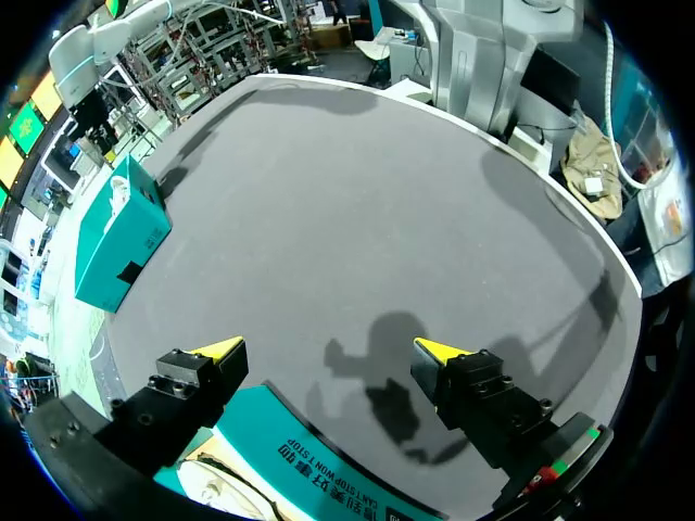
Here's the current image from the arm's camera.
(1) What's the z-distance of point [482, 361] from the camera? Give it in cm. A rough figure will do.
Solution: 7
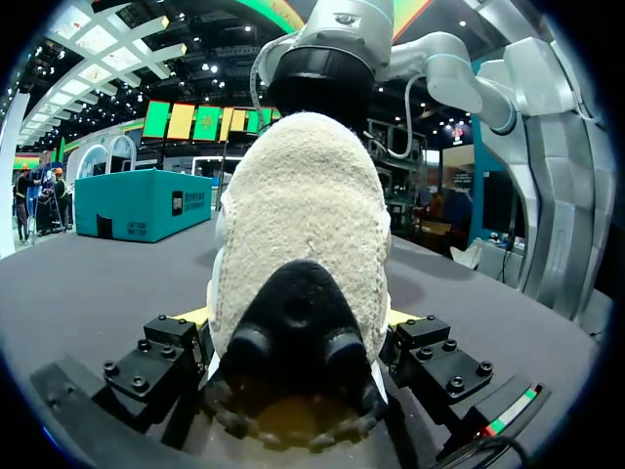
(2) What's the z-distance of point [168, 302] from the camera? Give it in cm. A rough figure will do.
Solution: 15
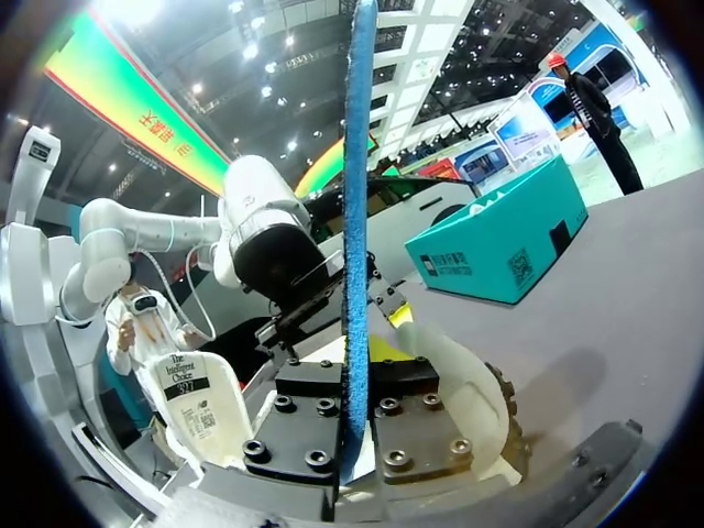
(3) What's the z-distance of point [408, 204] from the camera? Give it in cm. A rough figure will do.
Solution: 266
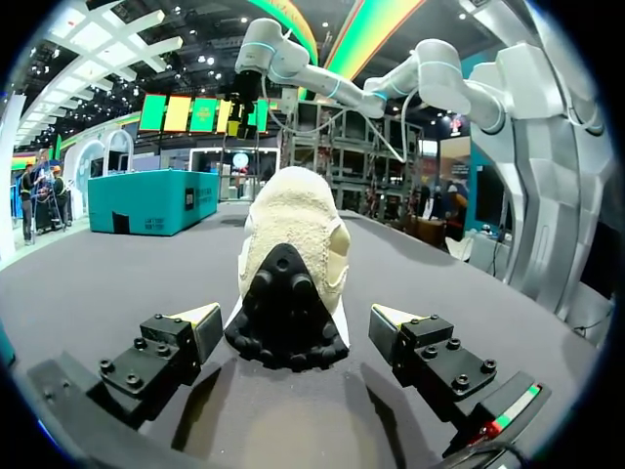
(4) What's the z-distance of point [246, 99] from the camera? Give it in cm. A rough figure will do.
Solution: 42
